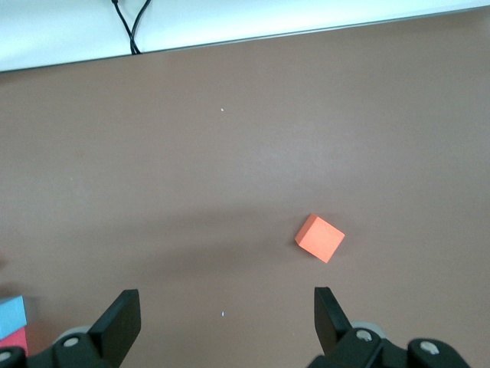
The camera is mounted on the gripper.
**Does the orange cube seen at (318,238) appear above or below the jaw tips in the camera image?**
above

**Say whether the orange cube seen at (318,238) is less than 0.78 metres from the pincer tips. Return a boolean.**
true

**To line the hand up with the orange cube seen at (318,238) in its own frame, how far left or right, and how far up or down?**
0.142 metres right / 0.075 metres down

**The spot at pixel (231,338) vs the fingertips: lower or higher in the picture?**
lower

